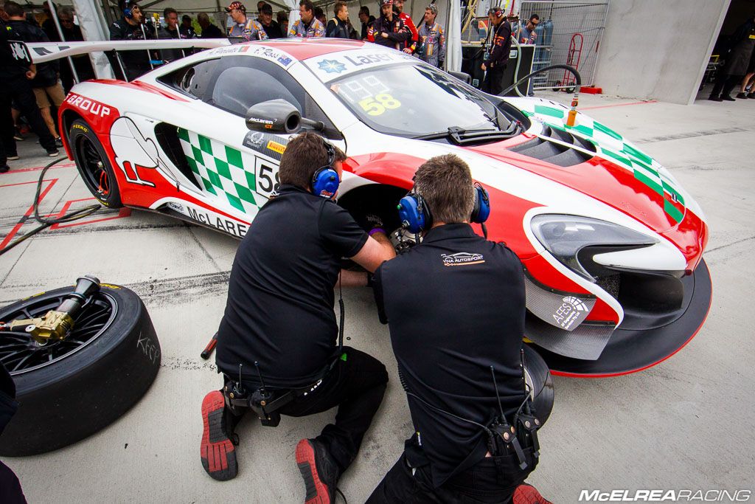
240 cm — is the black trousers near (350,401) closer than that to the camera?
yes
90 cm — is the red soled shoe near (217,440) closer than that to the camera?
no
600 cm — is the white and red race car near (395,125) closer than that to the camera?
yes
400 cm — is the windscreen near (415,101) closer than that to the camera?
yes
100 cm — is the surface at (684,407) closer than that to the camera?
no
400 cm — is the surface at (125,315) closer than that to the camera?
yes
